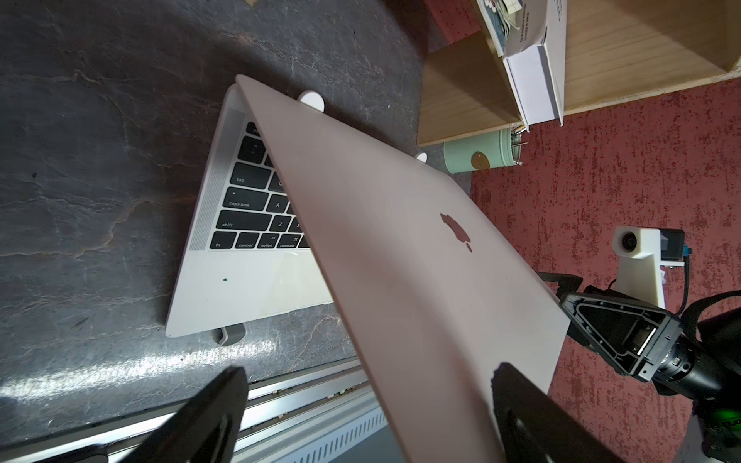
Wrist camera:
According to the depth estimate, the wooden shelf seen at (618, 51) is 14.4 inches from the camera.
